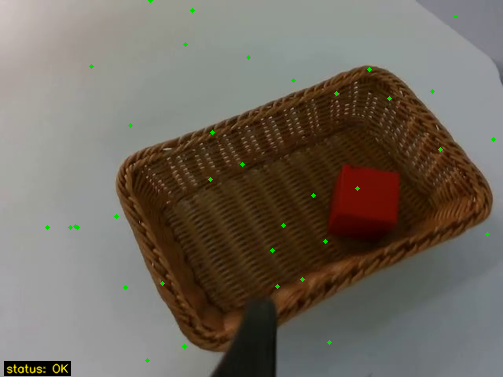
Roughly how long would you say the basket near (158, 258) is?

Approximately 11.6 inches.

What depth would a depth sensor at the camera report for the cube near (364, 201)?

The depth is 15.9 inches.

